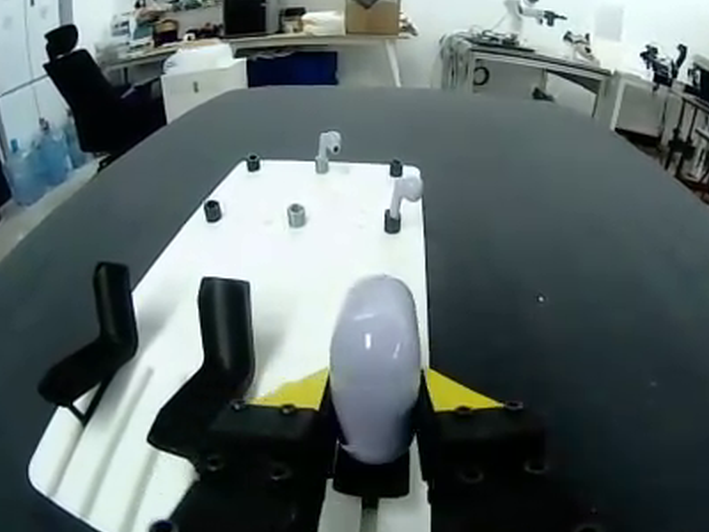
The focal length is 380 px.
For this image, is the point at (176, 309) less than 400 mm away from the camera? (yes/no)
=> yes
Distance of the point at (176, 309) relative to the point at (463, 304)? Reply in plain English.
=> Roughly 149 mm.
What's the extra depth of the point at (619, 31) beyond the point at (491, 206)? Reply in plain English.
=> Something like 1500 mm.
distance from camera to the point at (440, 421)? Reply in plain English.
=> It's about 79 mm away.
